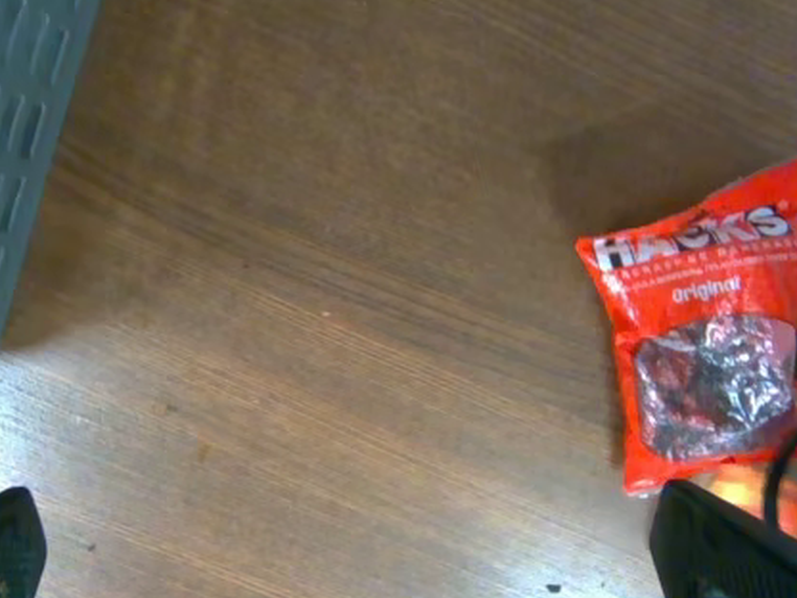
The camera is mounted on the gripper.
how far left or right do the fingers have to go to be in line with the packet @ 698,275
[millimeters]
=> Maybe 175 mm right.
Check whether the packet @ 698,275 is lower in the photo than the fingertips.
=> No.
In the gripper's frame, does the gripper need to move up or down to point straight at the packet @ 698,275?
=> It's down.
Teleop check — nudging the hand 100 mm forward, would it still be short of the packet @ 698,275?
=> Yes
